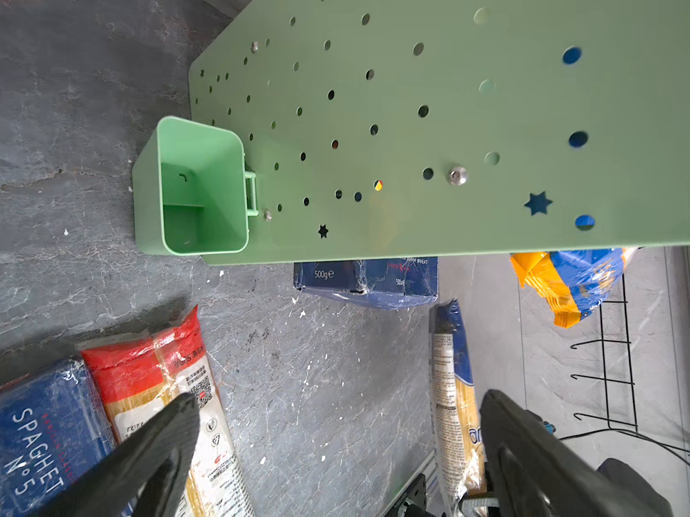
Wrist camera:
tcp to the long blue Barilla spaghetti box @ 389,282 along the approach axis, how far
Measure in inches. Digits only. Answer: 5.2
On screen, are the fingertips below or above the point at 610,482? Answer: above
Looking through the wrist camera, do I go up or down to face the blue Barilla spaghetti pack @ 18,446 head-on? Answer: down
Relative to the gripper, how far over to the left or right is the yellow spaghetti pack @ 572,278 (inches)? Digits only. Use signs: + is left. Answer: -5.6
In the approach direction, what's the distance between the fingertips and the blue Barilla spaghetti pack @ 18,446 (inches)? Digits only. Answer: 2.0
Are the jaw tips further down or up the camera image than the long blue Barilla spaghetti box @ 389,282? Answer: down
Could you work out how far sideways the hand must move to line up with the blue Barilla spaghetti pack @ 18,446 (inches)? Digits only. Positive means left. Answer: 8.0
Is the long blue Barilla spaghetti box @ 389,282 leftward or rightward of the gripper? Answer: right
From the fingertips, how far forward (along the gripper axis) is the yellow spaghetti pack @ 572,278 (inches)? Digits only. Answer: 3.3
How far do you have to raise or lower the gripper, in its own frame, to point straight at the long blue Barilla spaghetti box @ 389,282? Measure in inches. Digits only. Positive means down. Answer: 1.6
